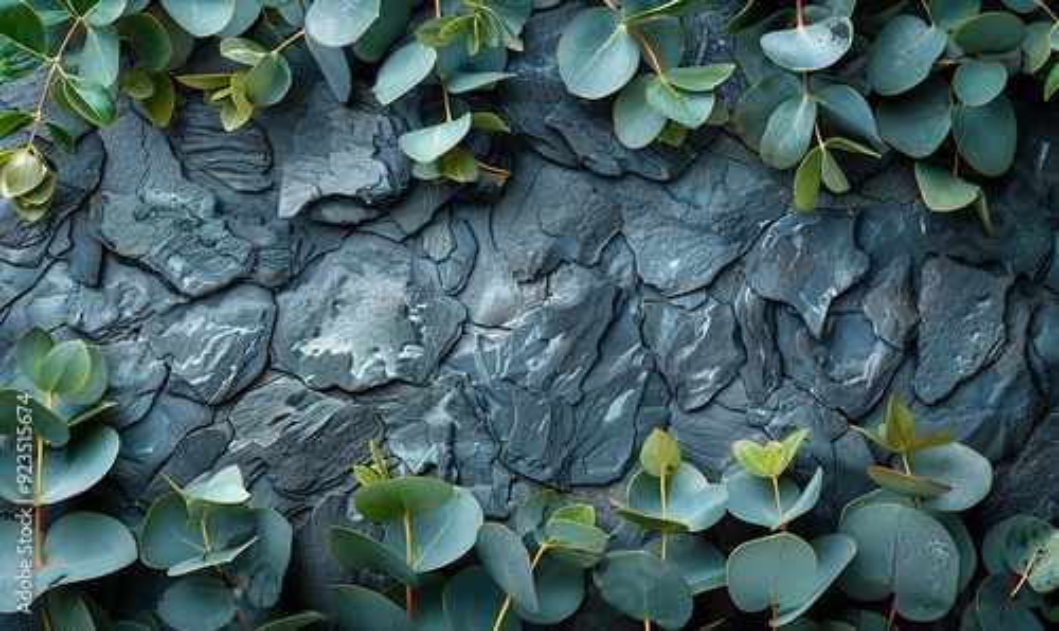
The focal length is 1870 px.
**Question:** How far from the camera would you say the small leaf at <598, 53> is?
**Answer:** roughly 968 mm

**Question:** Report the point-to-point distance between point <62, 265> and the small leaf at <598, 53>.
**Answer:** roughly 300 mm

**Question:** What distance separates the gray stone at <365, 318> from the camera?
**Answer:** roughly 972 mm

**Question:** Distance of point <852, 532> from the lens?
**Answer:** roughly 957 mm

